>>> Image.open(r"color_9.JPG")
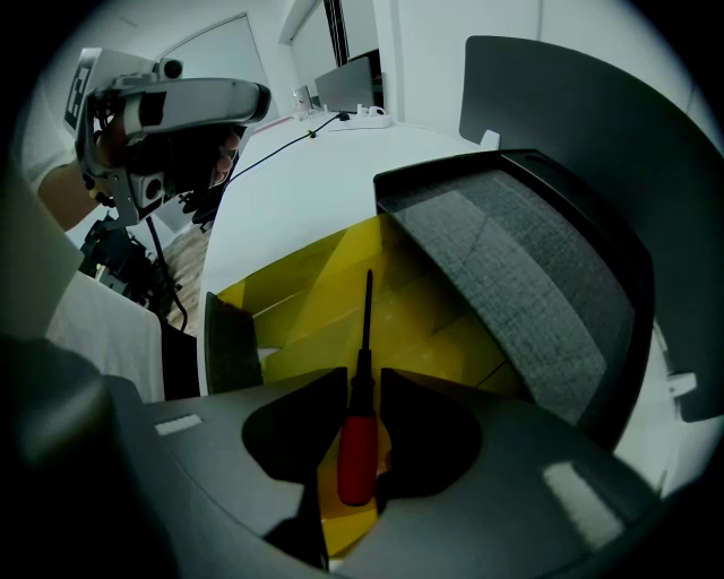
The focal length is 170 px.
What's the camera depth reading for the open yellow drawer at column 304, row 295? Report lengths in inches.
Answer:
6.1
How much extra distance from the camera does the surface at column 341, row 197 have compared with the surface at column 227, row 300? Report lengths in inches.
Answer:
4.3
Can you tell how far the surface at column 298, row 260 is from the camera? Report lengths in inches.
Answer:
5.1
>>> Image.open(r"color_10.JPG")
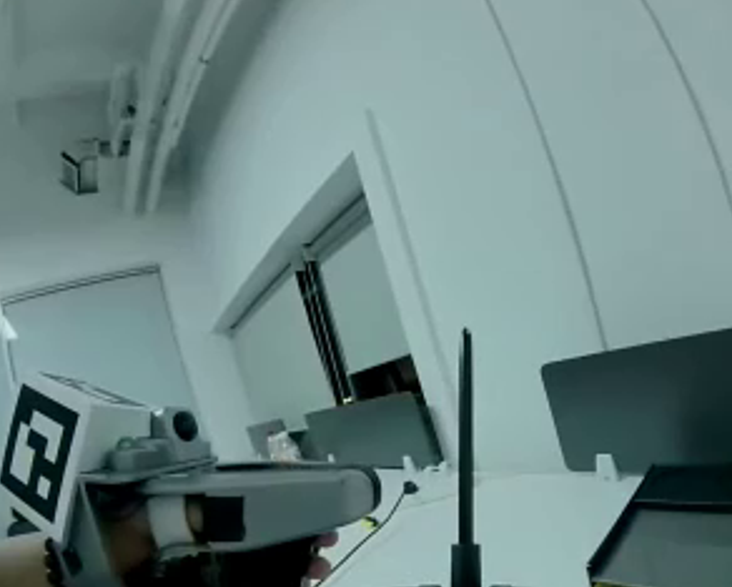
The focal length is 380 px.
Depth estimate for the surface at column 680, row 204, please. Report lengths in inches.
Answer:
21.3
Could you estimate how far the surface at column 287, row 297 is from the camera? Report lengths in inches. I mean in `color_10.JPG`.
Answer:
83.1
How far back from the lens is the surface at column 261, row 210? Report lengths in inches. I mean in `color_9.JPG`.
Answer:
9.9
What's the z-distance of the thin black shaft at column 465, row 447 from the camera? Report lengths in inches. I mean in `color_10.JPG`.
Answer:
4.4
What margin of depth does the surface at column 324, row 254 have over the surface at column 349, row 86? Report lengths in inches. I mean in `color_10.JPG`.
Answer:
21.7
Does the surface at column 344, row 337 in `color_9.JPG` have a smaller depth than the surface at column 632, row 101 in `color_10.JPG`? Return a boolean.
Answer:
True
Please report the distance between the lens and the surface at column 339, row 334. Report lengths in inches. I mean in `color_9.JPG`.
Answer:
5.3
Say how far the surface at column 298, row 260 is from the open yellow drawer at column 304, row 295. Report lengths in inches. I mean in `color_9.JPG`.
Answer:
1.5
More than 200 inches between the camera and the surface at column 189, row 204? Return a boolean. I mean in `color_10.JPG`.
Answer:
False
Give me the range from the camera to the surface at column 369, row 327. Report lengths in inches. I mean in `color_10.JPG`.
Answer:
63.8
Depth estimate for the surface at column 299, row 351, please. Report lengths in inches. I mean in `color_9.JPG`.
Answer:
5.2
